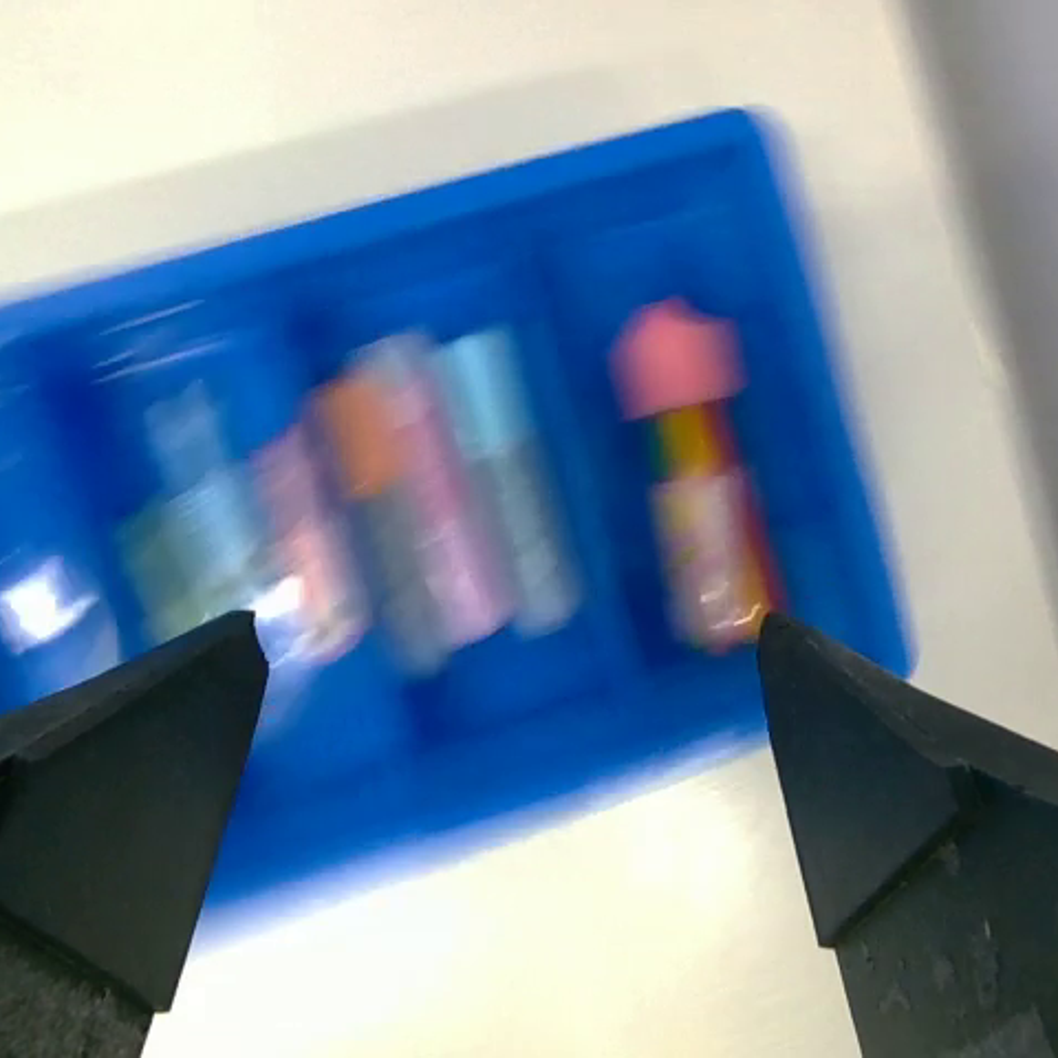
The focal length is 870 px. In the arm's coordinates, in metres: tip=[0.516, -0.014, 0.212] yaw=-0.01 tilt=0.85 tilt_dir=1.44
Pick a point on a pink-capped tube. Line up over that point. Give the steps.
Pink-capped tube: pixel (699, 497)
Where the gripper would land: (465, 561)
Error right in the picture ≈ 0.085 m
Error up in the picture ≈ 0.025 m
Picture right, in the arm's axes = (cos(yaw), sin(yaw)) = (cos(-0.01), sin(-0.01)) = (1.000, -0.010)
Picture up, in the arm's axes = (-sin(yaw), cos(yaw)) = (0.010, 1.000)
Move = error right · picture right + error up · picture up = 0.085 · (1.000, -0.010) + 0.025 · (0.010, 1.000) = (0.085, 0.024) m
New position = tip + move = (0.516, -0.014) + (0.085, 0.024) = (0.601, 0.010) m
Length of the move = √(0.085² + 0.024²) = 0.088 m
Lined up before the move (within 0.02 m)? 0.088 ≥ 0.02, so no
